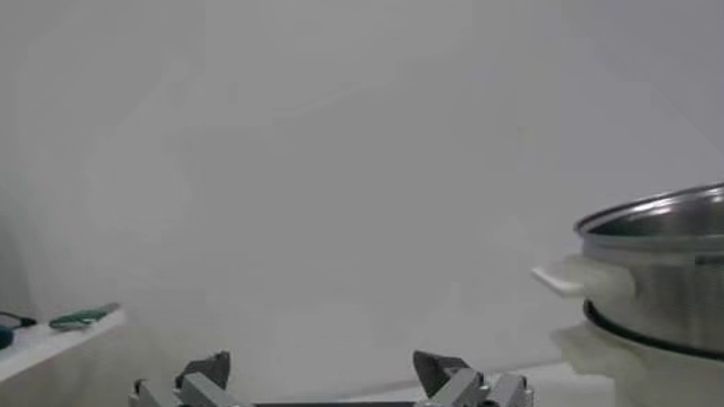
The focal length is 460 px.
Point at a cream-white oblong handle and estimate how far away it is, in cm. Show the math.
Position in the image: (582, 278)
Endpoints: (532, 272), (633, 280)
Size in the image = √((633 − 532)² + (280 − 272)²) = 101 px
Real size ≈ 7.5 cm
Depth = focal length × real size / size in the image = 460 × 7.5 / 101 = 34.2 cm
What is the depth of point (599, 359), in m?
0.326
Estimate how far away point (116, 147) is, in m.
0.724
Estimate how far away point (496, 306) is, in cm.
64.1
